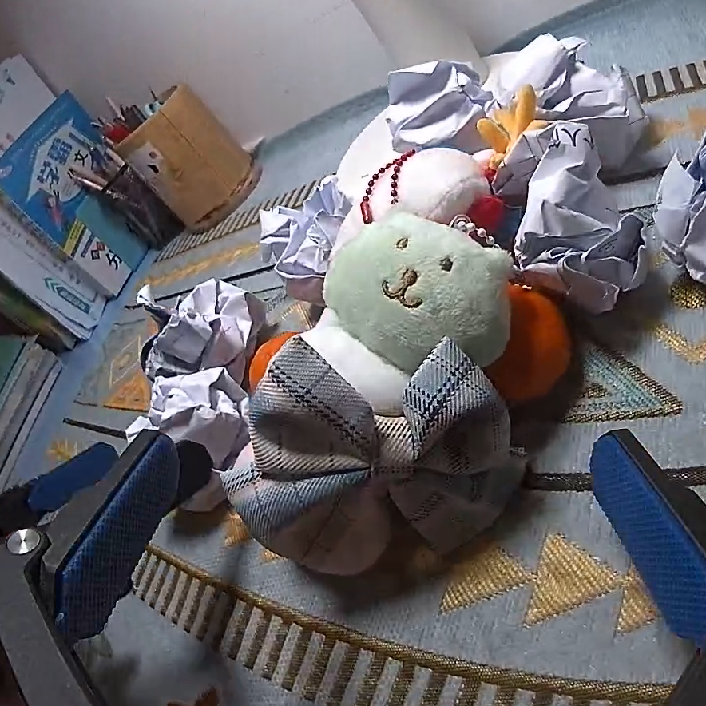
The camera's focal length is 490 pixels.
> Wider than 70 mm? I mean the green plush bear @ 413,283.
Nope
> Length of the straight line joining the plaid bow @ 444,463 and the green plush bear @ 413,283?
About 5 cm
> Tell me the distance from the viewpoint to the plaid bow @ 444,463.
About 11 cm
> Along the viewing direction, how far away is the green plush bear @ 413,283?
About 12 cm
